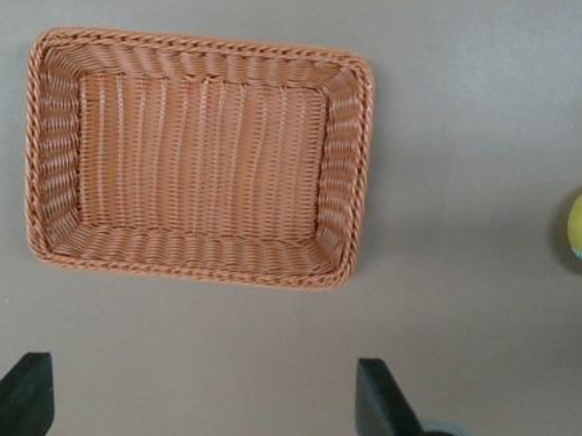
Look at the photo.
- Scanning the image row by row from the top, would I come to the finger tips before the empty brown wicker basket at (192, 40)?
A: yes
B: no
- B
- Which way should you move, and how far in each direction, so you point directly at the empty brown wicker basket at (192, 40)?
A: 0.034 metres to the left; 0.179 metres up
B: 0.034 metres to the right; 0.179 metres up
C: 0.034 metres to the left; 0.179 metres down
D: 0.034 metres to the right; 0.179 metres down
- A
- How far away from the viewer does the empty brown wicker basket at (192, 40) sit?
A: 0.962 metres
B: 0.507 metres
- B
